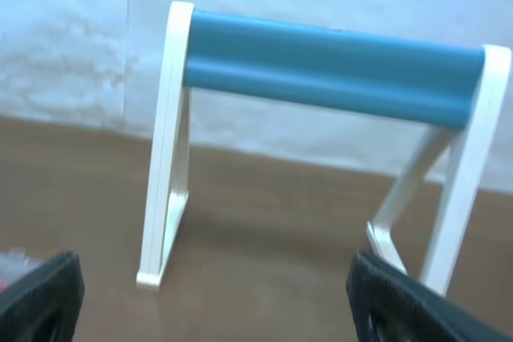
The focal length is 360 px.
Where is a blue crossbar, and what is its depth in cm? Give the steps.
Position in the image: (342, 70)
Edges: (188, 50), (473, 89)
Apparent size = √((473 - 188)² + (89 - 50)²) = 288 px
True size ≈ 25.7 cm
Distance from the camera = focal length × true size / apparent size = 360 × 25.7 / 288 = 32.1 cm
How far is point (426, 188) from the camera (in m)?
0.642
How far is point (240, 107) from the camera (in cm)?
65.2
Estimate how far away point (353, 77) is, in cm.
32.5
